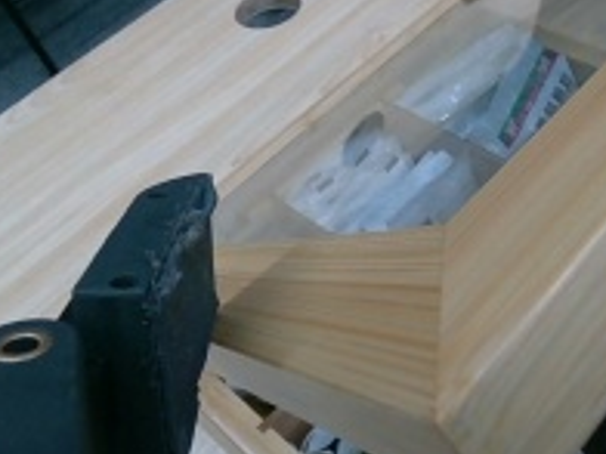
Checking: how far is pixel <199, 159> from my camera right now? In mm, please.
412 millimetres
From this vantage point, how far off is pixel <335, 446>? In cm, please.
21.8 centimetres
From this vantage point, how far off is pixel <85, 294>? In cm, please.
7.9 centimetres
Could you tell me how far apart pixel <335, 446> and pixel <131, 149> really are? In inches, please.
10.6 inches
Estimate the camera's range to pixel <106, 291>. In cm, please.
7.9 centimetres
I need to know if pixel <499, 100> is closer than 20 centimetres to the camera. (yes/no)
no
